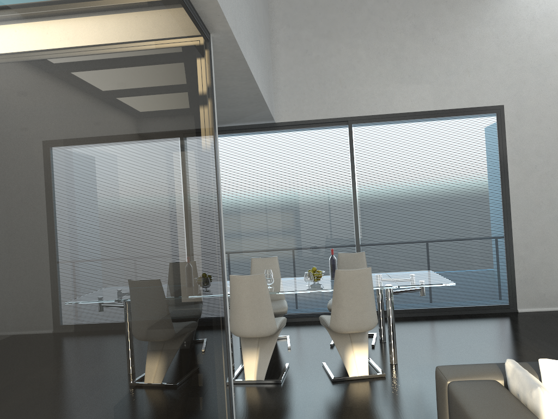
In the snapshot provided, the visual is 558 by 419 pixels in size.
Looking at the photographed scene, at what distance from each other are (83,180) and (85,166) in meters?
0.05

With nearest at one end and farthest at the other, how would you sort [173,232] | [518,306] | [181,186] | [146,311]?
[146,311]
[173,232]
[181,186]
[518,306]

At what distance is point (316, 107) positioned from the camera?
256 inches

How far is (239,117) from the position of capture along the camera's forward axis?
6.06 m

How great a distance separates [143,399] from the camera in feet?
5.55

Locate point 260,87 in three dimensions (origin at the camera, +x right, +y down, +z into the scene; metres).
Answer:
(-0.18, -1.23, 4.87)

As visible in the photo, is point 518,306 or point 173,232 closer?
point 173,232

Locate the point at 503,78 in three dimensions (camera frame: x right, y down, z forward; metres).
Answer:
(2.93, -1.70, 6.31)

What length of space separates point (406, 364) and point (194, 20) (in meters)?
3.46

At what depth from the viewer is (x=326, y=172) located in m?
6.49

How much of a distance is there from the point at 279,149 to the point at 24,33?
5475 millimetres

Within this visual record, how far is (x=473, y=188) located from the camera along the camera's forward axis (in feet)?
20.8

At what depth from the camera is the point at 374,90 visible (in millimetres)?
6444

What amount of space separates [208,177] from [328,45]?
4231mm

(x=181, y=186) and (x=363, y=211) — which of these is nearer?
(x=181, y=186)

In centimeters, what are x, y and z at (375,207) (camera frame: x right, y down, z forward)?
(128, -3, 644)

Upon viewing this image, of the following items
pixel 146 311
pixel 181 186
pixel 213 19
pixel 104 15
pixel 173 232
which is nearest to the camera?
pixel 104 15

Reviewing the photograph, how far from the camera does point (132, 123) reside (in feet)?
5.73

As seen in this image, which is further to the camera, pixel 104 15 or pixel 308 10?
pixel 308 10

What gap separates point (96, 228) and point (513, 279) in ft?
20.0

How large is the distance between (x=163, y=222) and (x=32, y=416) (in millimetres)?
1050

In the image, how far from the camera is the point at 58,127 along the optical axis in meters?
1.24

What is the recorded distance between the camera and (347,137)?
647cm
